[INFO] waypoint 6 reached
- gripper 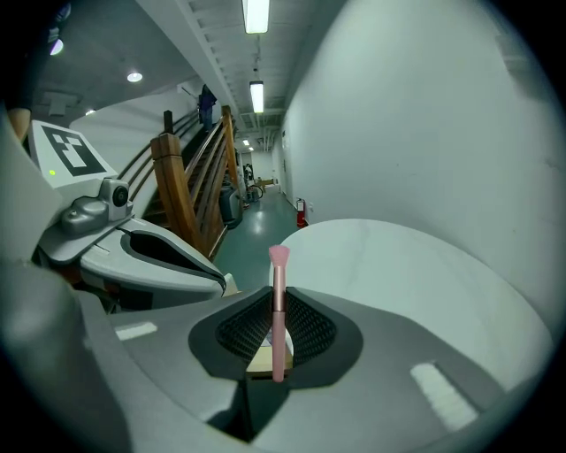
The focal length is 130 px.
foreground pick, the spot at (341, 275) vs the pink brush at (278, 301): The pink brush at (278, 301).
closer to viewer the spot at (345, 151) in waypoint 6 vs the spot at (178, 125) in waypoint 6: The spot at (345, 151) in waypoint 6.
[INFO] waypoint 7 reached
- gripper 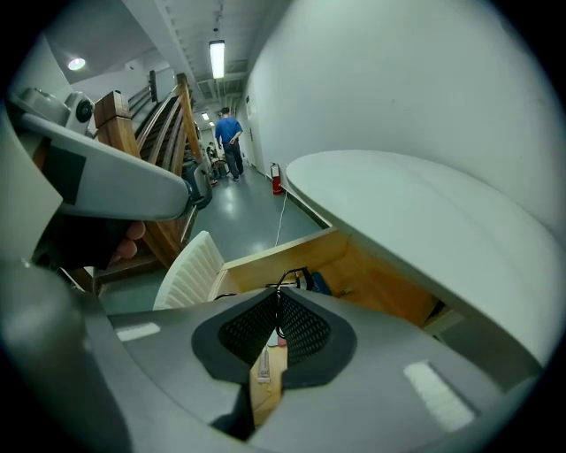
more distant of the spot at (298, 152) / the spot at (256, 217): The spot at (256, 217).
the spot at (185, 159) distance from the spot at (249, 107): 6.1ft.
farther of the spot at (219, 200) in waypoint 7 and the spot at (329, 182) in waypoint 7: The spot at (219, 200) in waypoint 7.
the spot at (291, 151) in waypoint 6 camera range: 8.1ft.
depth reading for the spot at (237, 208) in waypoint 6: 7.8ft.
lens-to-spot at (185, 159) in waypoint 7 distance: 5.5ft.
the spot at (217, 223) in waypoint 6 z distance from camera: 6.0ft.
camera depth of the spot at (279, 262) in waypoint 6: 0.4ft.
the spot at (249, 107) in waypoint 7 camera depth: 7.7ft.
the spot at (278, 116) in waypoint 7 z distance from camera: 4.4ft.
